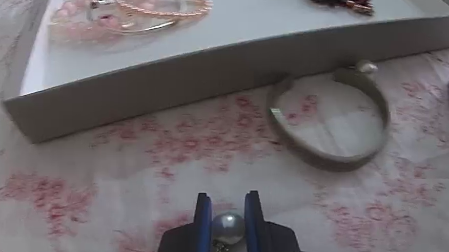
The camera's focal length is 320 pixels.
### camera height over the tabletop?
12.3 cm

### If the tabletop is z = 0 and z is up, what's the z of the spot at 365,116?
0.0 cm

